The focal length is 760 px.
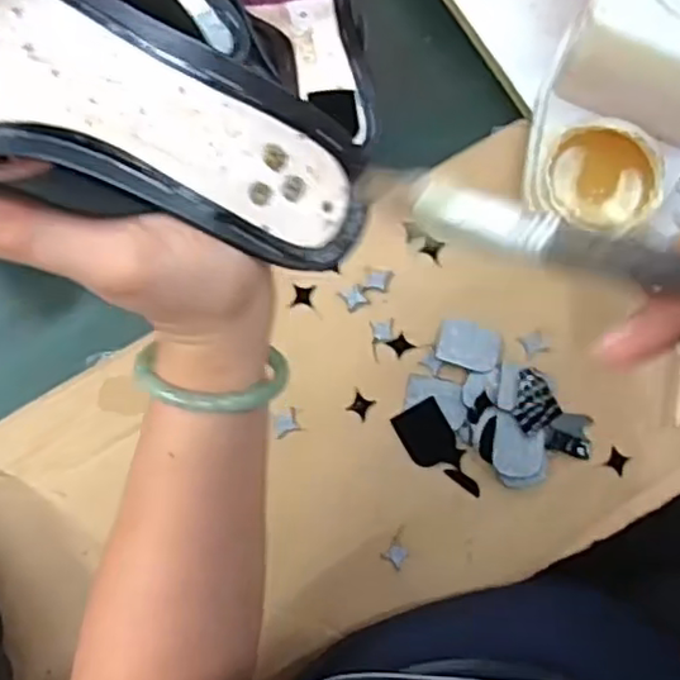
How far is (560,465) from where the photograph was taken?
464 millimetres

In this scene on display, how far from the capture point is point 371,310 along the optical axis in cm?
47.2

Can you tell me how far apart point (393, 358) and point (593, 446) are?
0.135m

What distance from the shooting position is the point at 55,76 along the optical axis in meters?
0.244

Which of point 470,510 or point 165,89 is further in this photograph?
point 470,510

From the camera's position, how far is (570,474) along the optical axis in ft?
1.522

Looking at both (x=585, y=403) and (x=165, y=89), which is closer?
(x=165, y=89)

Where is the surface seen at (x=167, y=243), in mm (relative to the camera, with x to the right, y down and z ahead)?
(-53, -30, 244)

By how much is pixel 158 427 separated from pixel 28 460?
198 mm

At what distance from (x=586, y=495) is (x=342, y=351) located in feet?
0.574

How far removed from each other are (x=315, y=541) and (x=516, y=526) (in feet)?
0.400

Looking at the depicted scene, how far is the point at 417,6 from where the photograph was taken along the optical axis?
0.536m

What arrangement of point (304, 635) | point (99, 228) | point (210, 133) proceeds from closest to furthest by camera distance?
1. point (99, 228)
2. point (210, 133)
3. point (304, 635)

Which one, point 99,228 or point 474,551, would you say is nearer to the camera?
point 99,228

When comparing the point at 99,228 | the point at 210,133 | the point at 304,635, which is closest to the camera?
the point at 99,228

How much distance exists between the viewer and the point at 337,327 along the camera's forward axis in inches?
18.52

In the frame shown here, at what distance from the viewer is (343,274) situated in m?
0.473

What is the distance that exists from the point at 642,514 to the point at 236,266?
320 millimetres

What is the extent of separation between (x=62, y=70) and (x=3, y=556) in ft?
1.047

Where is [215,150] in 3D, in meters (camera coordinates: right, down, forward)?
(-0.041, -0.063, 0.259)

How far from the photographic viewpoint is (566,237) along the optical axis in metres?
0.200

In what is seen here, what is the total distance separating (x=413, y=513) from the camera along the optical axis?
459 millimetres

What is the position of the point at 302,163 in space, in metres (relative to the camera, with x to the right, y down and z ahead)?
(-0.013, -0.064, 0.278)
